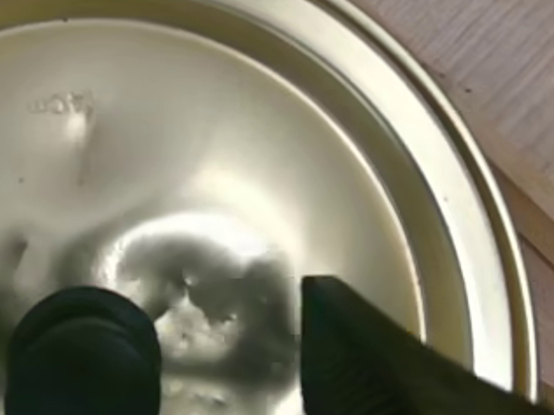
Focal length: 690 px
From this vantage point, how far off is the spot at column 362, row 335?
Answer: 9.5 centimeters
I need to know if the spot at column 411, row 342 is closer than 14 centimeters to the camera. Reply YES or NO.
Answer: YES
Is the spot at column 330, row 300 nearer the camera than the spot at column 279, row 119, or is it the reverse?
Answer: the spot at column 330, row 300
